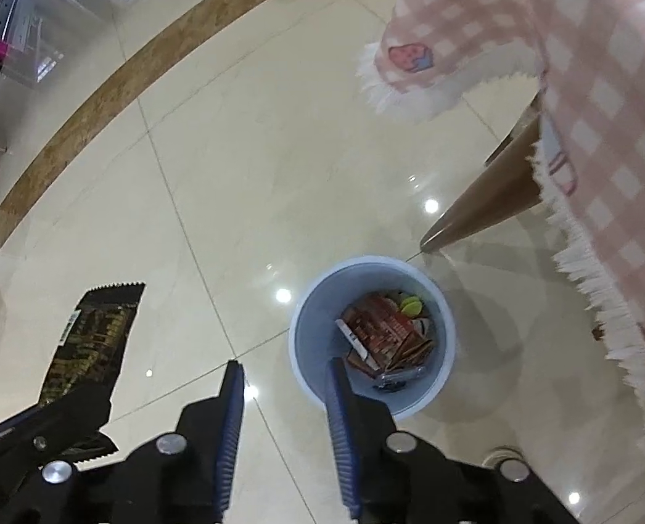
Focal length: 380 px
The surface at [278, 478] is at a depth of 31.1 in.
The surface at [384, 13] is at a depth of 37.1 in.
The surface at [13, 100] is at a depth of 64.7 in.
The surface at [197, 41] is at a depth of 44.8 in.
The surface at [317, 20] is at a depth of 39.4 in.
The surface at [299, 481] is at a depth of 30.5 in.
